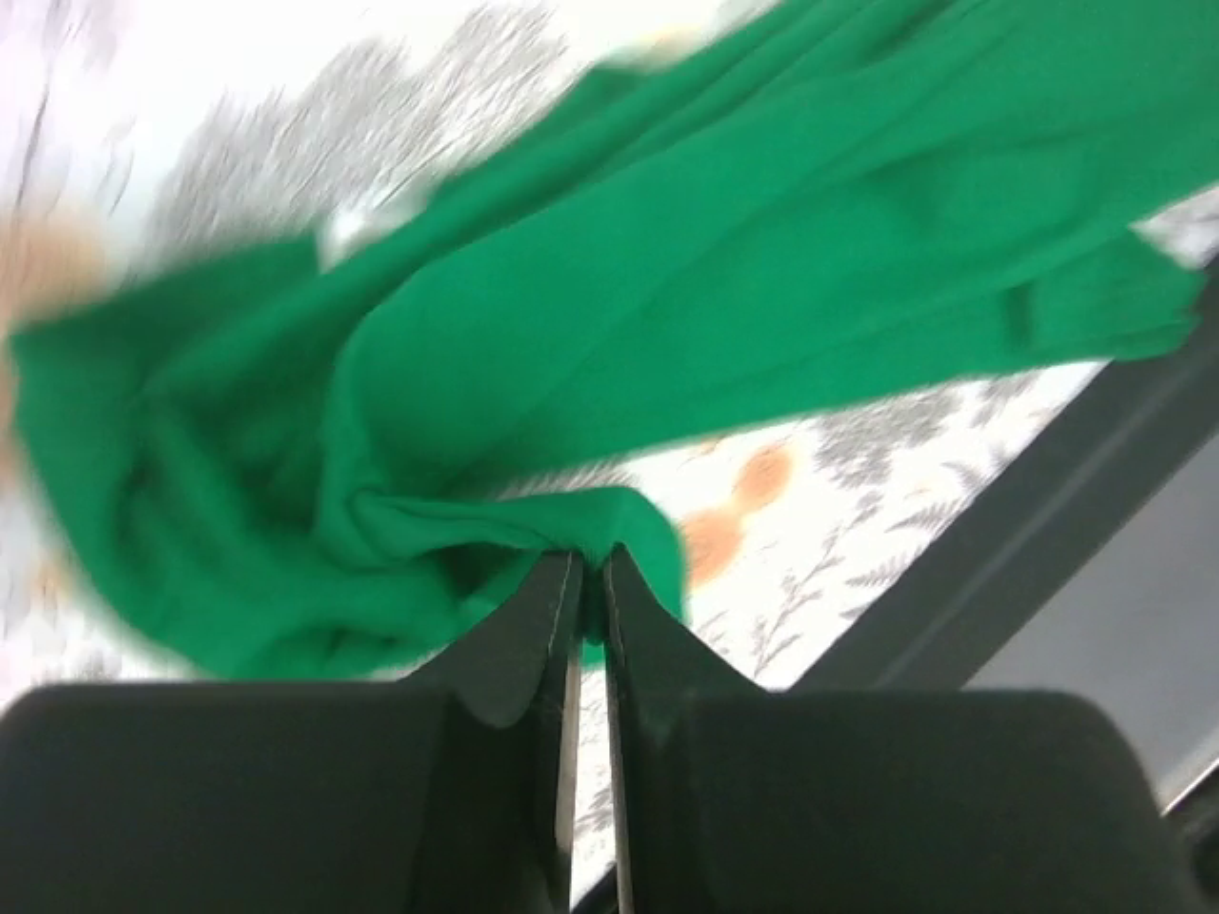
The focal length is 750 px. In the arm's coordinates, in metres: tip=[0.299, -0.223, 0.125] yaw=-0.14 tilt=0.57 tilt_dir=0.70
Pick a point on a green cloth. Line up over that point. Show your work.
Green cloth: pixel (873, 198)
Spot straight below the gripper: (472, 399)
Gap right in the picture: about 0.146 m
Gap up in the picture: about 0.050 m
Picture right, in the arm's axes = (cos(yaw), sin(yaw)) = (cos(-0.14), sin(-0.14)) = (0.990, -0.140)
Picture up, in the arm's axes = (-sin(yaw), cos(yaw)) = (0.140, 0.990)
Move = gap right * picture right + gap up * picture up = 0.146 * (0.990, -0.140) + 0.050 * (0.140, 0.990) = (0.152, 0.029) m
Goal = tip + move = (0.299, -0.223) + (0.152, 0.029) = (0.451, -0.194) m
Length of the move = sqrt(0.152^2 + 0.029^2) = 0.155 m
Already lined up (within 0.02 m)? 0.155 >= 0.02, so no
